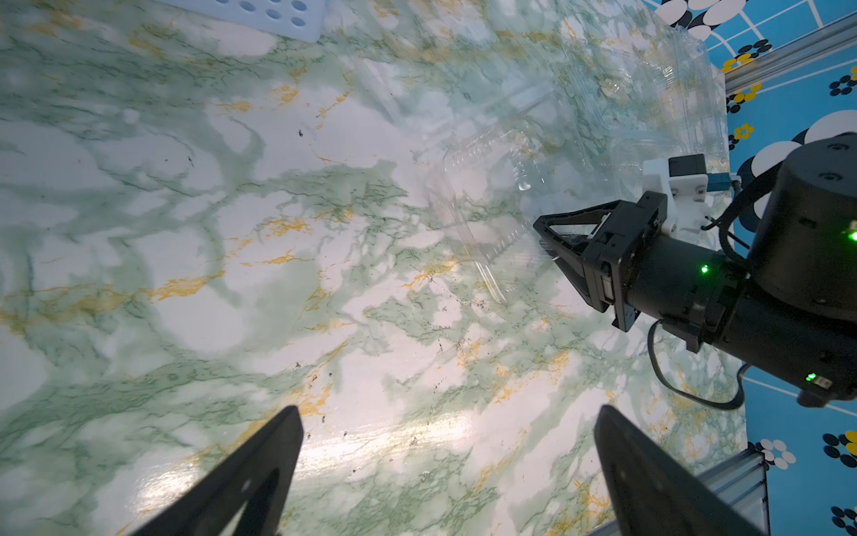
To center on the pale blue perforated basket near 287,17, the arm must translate left.
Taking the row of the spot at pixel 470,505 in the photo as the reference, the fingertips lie above it.
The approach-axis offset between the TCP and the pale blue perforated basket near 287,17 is 21 centimeters.
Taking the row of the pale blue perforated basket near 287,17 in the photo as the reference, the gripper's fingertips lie below it.
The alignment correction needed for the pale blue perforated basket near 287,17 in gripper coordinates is 12 centimeters to the left and 13 centimeters up.
